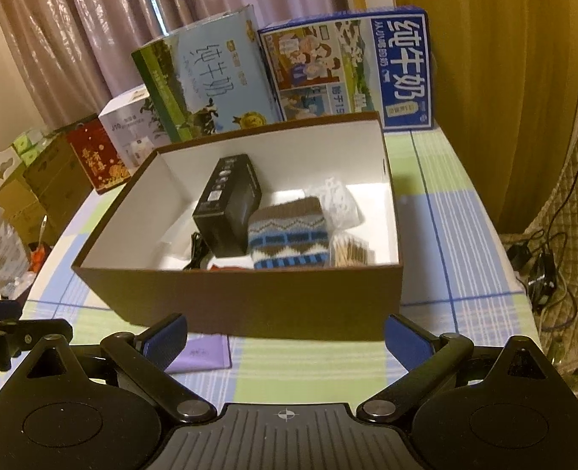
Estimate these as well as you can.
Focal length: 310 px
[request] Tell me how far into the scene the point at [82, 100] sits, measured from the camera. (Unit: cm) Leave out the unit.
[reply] 140.2
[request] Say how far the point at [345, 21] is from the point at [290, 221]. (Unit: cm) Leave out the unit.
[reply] 34.0
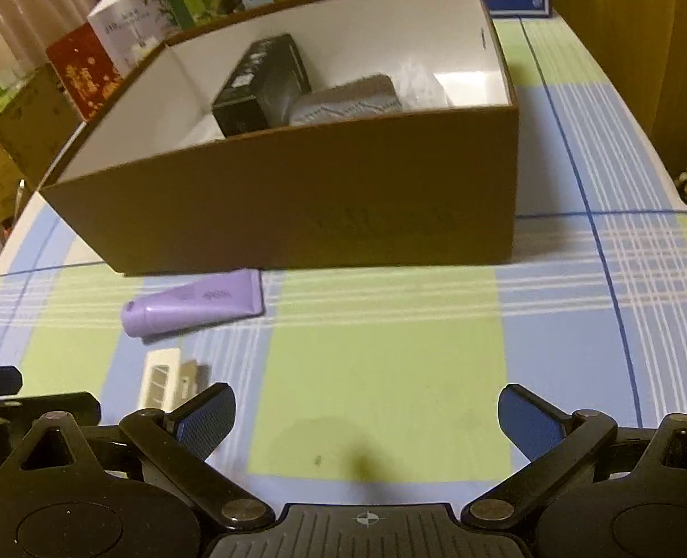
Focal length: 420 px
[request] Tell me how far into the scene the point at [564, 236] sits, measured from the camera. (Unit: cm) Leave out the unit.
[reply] 26.1
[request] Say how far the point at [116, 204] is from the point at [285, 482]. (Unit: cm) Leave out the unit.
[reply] 21.8
